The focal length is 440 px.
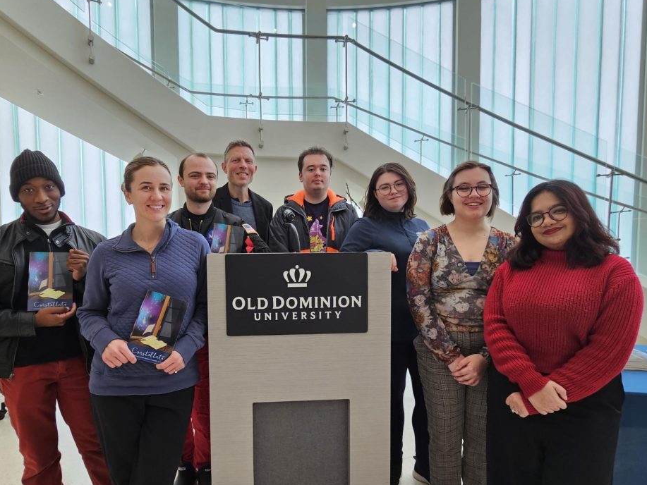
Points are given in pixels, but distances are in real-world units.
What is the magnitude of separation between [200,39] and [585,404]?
5233mm

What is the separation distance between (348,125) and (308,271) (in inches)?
154

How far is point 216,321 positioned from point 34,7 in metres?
3.69

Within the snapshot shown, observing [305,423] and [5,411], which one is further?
[5,411]

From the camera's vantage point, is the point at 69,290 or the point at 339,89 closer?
the point at 69,290

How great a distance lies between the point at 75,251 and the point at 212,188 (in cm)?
71

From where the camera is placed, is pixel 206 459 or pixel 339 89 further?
pixel 339 89

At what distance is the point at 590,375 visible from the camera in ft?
4.29

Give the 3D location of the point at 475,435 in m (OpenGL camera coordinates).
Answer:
(0.61, -0.77, -1.75)

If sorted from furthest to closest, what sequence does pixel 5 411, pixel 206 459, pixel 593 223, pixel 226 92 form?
pixel 226 92 > pixel 5 411 > pixel 206 459 > pixel 593 223

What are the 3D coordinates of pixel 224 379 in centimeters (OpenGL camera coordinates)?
(-35, -48, -147)

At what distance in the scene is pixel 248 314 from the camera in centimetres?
148

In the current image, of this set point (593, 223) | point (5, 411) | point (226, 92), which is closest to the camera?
point (593, 223)

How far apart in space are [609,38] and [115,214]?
7.64 meters

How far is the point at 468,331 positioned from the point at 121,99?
388 cm

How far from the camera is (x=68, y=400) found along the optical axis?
5.59ft

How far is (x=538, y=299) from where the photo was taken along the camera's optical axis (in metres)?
1.40

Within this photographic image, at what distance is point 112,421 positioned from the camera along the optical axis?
1374 millimetres

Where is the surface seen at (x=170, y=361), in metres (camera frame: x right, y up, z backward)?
(-0.50, -0.39, -1.36)

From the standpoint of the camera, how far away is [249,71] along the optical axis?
494 cm

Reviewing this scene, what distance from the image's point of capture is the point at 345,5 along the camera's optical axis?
7545mm

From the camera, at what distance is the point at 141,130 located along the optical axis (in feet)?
14.4

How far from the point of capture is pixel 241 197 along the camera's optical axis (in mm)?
2596
